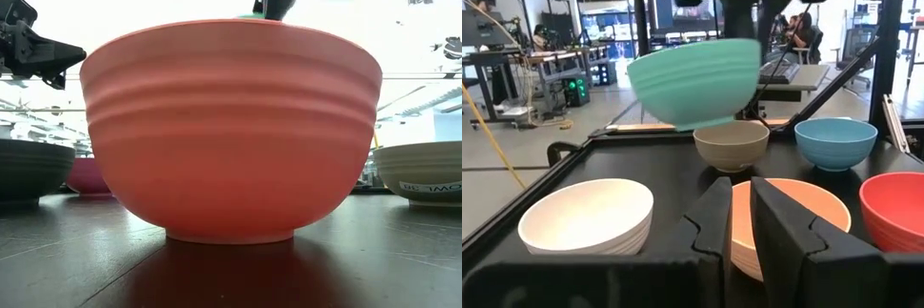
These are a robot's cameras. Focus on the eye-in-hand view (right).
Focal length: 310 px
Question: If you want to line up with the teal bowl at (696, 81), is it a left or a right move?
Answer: left

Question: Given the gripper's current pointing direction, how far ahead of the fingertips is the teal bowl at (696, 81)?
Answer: 19.3cm

